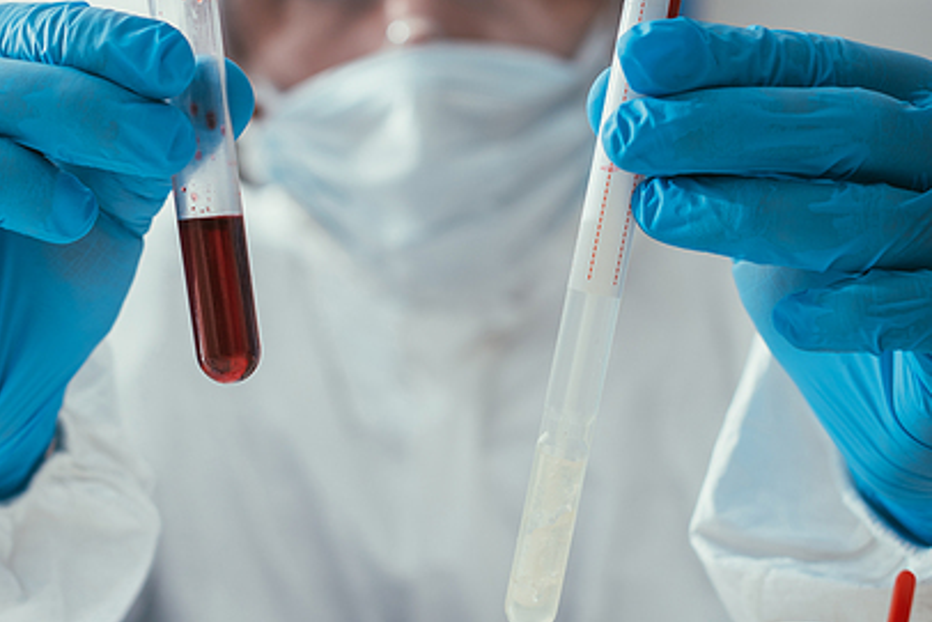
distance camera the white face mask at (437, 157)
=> 707 millimetres
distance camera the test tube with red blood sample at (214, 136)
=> 445 millimetres
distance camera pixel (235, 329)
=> 437 millimetres
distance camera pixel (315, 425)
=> 789 millimetres
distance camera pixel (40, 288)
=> 488 millimetres
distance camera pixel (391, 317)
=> 784 millimetres
